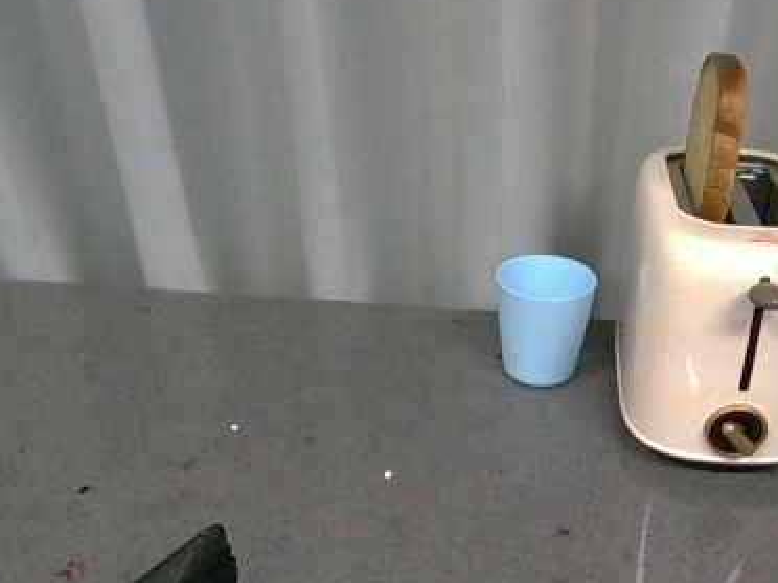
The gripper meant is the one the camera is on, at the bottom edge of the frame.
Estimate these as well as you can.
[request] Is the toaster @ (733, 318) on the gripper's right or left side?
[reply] I'm going with right.
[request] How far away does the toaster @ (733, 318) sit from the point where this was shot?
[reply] Looks like 50.2 centimetres.
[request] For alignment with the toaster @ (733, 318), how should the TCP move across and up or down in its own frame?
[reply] It's 13.1 centimetres right and 14.9 centimetres down in the gripper's frame.
